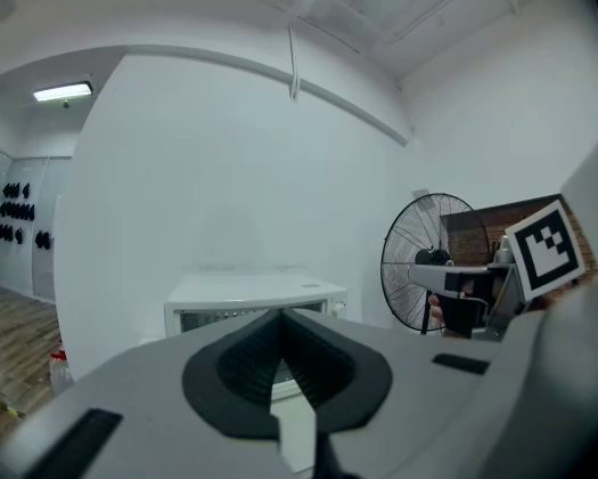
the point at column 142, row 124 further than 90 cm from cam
No
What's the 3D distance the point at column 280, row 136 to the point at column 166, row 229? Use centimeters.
67 cm
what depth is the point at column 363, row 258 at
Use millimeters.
1026 mm
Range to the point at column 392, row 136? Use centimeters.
131 cm
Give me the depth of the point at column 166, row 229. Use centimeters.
52 cm
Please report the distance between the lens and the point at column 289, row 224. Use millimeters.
776 mm
